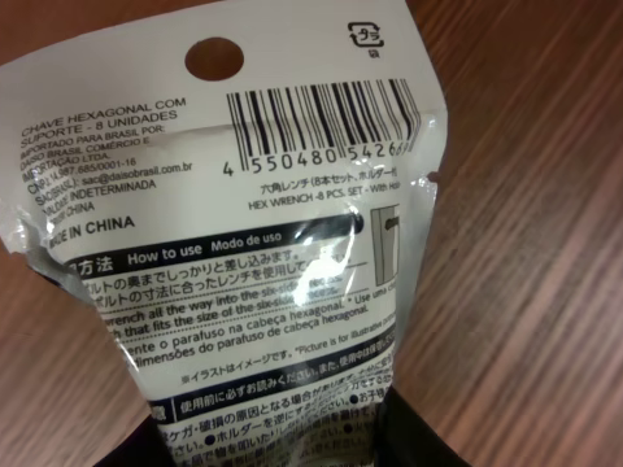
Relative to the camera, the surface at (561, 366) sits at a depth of 12 centimeters.
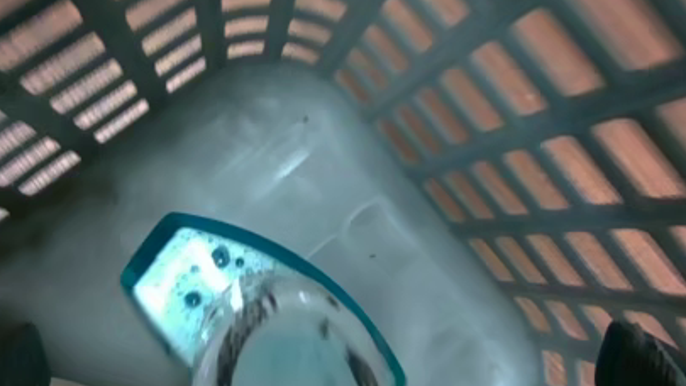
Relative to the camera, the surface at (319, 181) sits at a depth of 27 centimeters.
